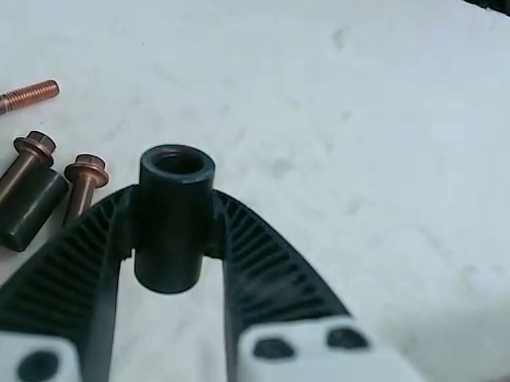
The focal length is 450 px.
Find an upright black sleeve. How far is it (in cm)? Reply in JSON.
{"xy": [175, 196], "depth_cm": 11.9}
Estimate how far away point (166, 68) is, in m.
0.28
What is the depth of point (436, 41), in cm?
35.7
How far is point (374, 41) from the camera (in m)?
0.34
